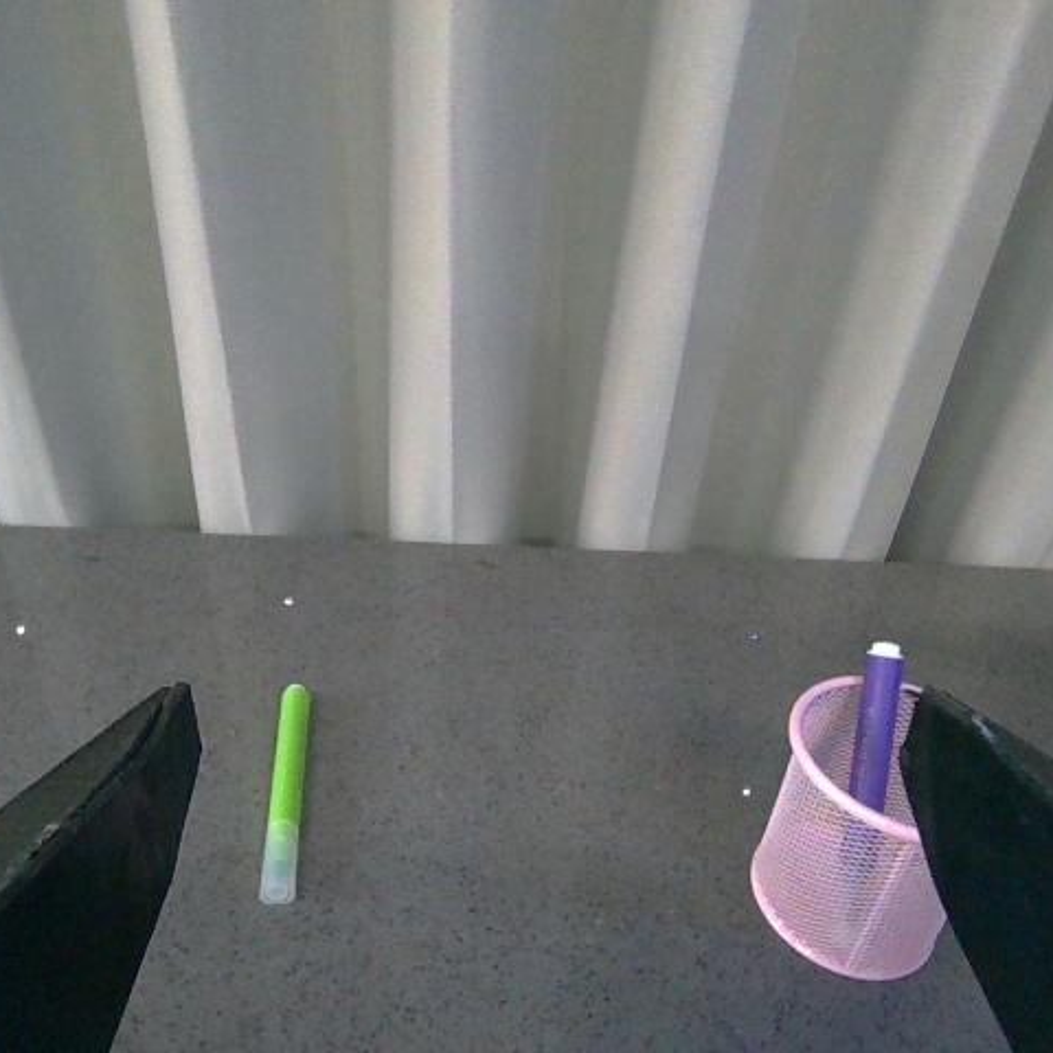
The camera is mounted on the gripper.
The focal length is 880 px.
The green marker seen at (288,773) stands 15 millimeters high.
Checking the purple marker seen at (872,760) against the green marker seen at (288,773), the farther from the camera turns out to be the green marker.
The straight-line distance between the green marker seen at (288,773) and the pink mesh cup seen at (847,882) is 263 millimeters.
